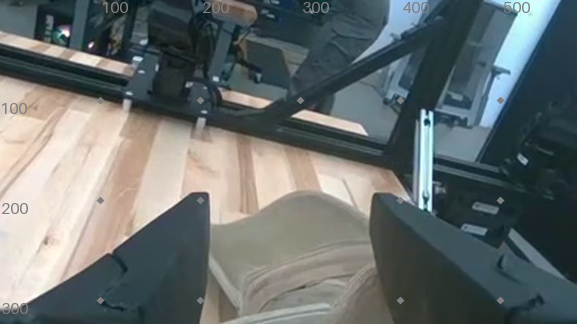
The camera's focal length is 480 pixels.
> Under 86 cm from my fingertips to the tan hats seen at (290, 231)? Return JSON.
{"value": true}
